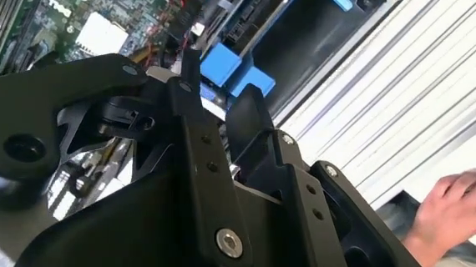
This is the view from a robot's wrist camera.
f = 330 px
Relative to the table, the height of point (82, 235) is 0.318 m.
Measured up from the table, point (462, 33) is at 0.000 m.
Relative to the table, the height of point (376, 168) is 0.000 m.
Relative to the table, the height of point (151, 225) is 0.311 m.
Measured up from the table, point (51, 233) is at 0.320 m.
